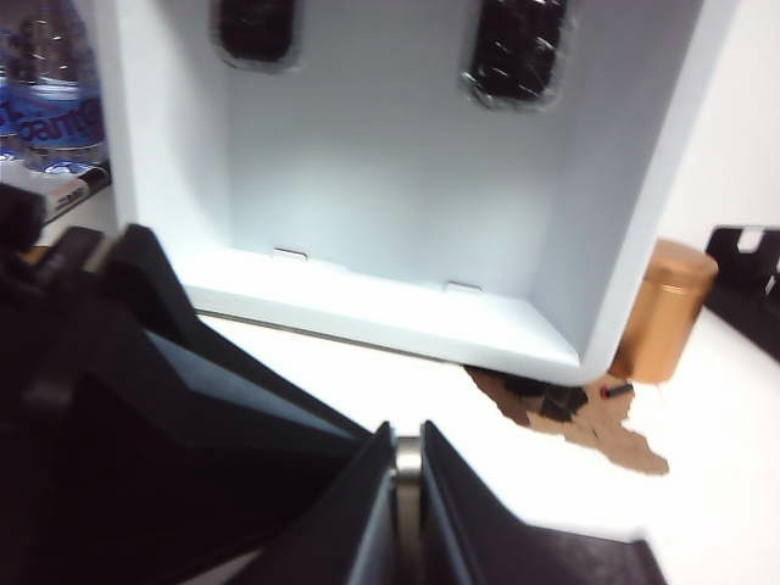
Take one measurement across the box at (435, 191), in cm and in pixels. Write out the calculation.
True size ≈ 24.4 cm
Edge pixels: (116, 191), (668, 191)
Size in the image = 668 − 116 = 552 px
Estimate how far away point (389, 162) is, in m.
0.293
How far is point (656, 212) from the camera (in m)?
0.214
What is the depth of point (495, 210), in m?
0.293
